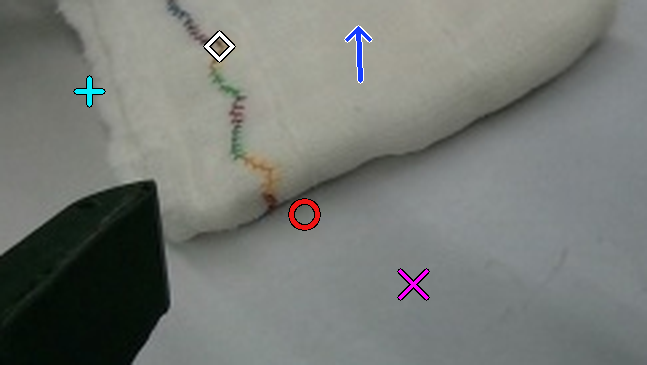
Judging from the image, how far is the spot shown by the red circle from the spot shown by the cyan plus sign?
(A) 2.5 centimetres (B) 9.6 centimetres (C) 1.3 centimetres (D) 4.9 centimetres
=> (B)
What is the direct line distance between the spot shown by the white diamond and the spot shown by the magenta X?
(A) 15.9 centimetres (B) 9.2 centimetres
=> (B)
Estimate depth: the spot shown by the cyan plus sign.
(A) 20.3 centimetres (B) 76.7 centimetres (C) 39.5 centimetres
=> (A)
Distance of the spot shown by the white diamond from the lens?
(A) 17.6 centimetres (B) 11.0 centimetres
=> (A)
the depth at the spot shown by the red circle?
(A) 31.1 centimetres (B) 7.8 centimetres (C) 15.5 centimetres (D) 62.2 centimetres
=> (C)
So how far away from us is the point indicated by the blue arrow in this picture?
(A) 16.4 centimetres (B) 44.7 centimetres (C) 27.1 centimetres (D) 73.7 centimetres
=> (A)
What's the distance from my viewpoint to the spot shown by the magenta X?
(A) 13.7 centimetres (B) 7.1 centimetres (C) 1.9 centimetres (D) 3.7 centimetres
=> (A)
